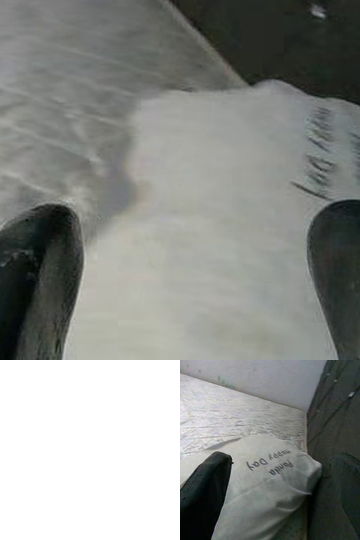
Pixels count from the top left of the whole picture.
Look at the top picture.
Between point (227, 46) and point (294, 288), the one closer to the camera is point (294, 288).
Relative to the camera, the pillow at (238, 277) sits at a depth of 13 inches.
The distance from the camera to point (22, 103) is 32 inches.
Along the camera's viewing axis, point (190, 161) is 18 inches out.
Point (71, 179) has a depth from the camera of 26 inches.
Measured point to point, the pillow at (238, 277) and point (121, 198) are 6 inches apart.
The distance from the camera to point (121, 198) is 17 inches.
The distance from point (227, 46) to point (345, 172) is 23 inches.
